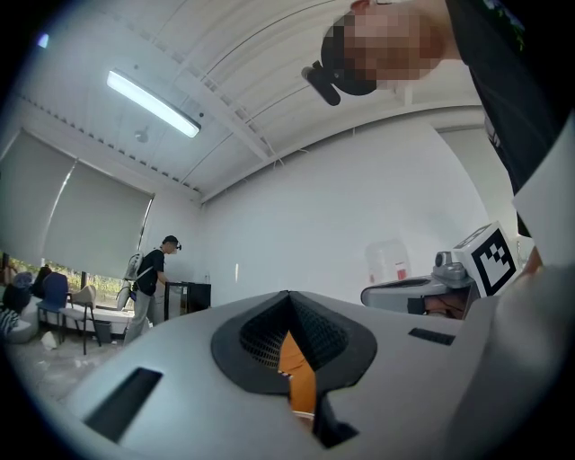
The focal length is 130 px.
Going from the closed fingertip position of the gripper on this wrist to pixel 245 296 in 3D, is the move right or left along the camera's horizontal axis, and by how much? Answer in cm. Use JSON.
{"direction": "left", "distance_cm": 57.9}

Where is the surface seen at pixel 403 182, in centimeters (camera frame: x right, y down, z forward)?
(117.7, -47.1, 109.0)

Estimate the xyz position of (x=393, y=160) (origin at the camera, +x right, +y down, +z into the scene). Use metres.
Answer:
(1.170, -0.766, 1.190)

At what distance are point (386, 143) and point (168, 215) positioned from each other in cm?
397.5

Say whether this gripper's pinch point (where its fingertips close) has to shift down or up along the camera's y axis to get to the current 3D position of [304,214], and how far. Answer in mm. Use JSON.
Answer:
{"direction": "up", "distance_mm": 233}

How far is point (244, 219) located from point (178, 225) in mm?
1746

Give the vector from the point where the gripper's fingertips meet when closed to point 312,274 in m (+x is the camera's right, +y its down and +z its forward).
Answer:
(0.247, 0.412, 1.239)

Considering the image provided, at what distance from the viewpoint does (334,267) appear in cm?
125.6

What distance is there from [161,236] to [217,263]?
139.4 cm

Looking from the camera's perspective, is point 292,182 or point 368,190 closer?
point 368,190

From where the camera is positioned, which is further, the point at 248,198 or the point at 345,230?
the point at 248,198

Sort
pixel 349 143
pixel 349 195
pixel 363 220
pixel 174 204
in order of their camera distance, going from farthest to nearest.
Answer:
pixel 174 204
pixel 349 143
pixel 349 195
pixel 363 220

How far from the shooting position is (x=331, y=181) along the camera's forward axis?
1.52 metres

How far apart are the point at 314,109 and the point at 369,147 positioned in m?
0.87

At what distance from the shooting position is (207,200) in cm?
313.7

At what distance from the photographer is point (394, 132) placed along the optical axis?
1.23m

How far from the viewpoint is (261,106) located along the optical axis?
53.28 inches

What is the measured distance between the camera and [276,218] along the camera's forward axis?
5.909ft

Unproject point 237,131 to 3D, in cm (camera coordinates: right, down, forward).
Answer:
(-64.0, -125.9, 147.2)

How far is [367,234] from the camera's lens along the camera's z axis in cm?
118.2

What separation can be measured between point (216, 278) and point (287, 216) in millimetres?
1635

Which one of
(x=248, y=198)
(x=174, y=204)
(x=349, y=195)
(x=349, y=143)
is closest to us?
(x=349, y=195)

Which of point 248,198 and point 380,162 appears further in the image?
point 248,198

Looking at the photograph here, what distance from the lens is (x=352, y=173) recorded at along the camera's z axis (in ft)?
4.63

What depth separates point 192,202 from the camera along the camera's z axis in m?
2.90

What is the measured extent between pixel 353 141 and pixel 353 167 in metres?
0.45

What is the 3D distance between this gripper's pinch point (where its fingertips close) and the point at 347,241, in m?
1.29
